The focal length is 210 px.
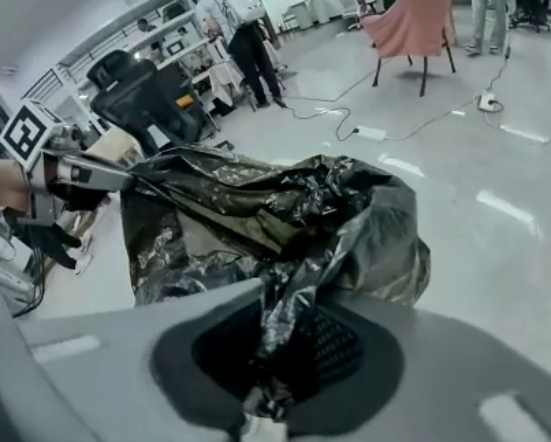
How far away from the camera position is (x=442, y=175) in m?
0.833

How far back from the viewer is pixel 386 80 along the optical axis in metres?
1.530

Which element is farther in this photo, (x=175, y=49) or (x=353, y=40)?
(x=353, y=40)

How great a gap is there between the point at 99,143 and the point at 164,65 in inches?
52.25

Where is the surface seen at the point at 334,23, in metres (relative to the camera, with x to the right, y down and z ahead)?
(1.472, -4.764, 3.538)

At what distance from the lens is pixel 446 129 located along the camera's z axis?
3.114 feet

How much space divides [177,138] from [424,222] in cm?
154.4

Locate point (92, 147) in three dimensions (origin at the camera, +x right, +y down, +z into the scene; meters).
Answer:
(-1.782, -0.626, 1.525)

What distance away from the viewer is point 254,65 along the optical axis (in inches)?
68.98

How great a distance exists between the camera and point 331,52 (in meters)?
2.726

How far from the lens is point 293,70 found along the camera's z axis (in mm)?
2749

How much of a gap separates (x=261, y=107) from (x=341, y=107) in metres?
1.092

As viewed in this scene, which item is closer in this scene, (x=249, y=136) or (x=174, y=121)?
(x=174, y=121)

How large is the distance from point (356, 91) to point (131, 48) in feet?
8.956

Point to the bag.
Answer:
[249,225]

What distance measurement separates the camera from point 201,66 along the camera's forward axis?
2.838m

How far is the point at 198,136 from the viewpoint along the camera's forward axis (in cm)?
138.3

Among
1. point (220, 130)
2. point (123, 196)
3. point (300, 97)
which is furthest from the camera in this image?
point (220, 130)
